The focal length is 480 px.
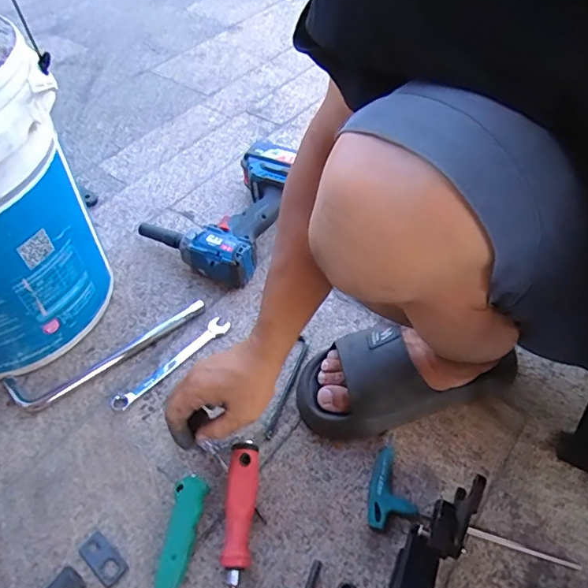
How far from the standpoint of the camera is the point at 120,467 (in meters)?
0.524

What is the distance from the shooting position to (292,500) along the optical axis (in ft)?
1.637

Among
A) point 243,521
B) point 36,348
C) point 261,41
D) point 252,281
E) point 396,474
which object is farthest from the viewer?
point 261,41

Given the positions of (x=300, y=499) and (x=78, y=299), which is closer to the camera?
(x=300, y=499)

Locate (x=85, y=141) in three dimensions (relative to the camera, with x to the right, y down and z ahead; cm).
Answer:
(-38.6, -28.2, 89.4)

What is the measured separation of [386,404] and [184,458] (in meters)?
0.225

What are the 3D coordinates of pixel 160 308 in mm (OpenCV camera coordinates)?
(-182, 20, 660)

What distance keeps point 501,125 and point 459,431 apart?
0.424 meters

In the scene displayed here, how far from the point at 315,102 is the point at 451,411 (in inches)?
26.70

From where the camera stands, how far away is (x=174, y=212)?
77.9cm

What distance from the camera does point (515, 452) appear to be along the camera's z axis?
520 mm

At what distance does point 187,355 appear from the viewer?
609 millimetres

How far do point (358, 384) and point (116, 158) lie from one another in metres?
0.625

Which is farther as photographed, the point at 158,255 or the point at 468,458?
the point at 158,255

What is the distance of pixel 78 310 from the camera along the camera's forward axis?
0.593 metres

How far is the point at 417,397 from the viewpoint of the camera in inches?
20.52

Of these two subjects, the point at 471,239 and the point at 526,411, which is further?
the point at 526,411

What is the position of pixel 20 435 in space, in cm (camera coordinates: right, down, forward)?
(-30.7, 15.9, 54.8)

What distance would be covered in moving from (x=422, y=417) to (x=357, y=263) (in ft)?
1.212

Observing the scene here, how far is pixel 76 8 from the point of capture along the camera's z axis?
1233 millimetres

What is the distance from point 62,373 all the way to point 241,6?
3.575 feet

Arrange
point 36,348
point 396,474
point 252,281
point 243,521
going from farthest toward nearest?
point 252,281 → point 36,348 → point 396,474 → point 243,521

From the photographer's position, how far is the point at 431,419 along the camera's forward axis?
546mm
